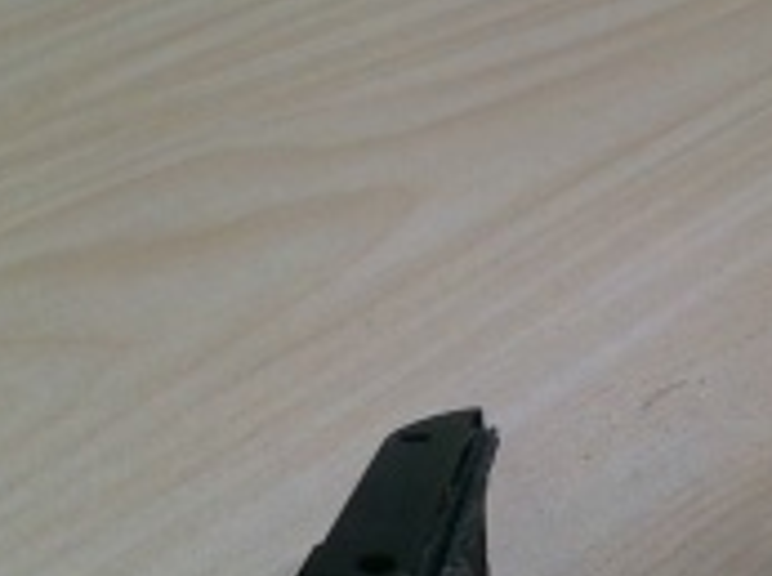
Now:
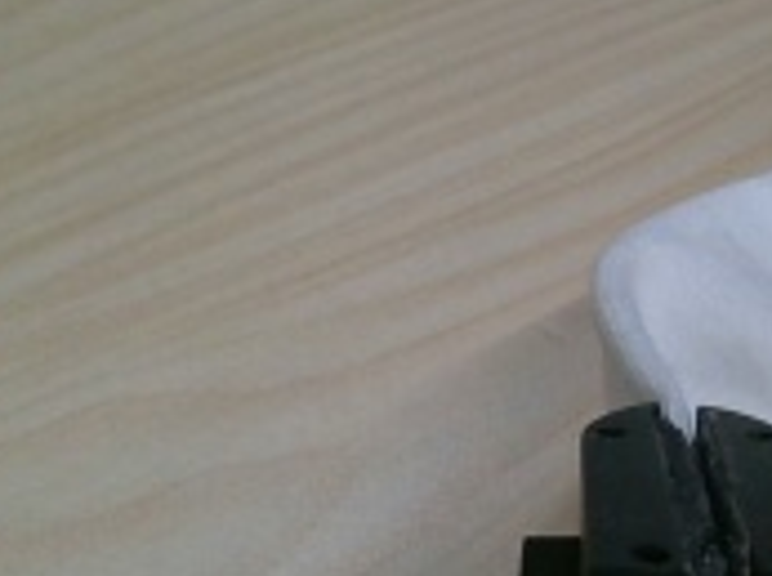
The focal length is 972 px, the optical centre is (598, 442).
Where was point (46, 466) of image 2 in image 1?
[165, 200]
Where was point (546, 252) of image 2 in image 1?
[576, 51]
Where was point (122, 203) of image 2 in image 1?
[218, 19]
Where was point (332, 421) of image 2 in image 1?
[395, 171]
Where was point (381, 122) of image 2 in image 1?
out of view
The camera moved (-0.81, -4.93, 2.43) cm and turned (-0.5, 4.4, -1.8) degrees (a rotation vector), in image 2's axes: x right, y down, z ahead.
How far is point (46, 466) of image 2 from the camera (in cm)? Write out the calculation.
Match in image 1: (165, 200)
Lens distortion: small
Corrected for the turn = (165, 200) rotated by (0.5, -4.4, 1.8) degrees = (79, 166)
Shift in y = 166 - 466 = -300 px
Pixels from centre = 166 - 442 = -276 px
Depth = (focal length × move down - pixels from centre × move ahead) / shift = (972 × (-4.93) - (-276) × 2.43) / (-300) = (-4791.96 - (-670.68)) / (-300) = -4121.28 / (-300) = 13.7 cm
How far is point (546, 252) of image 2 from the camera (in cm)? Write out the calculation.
Match in image 1: (576, 51)
Lens distortion: small
Corrected for the turn = (576, 51) rotated by (0.5, -4.4, 1.8) degrees = (513, 38)
Shift in y = 38 - 252 = -214 px
Pixels from centre = 38 - 442 = -404 px
Depth = (focal length × move down - pixels from centre × move ahead) / shift = (972 × (-4.93) - (-404) × 2.43) / (-214) = (-4791.96 - (-981.72)) / (-214) = -3810.24 / (-214) = 17.8 cm
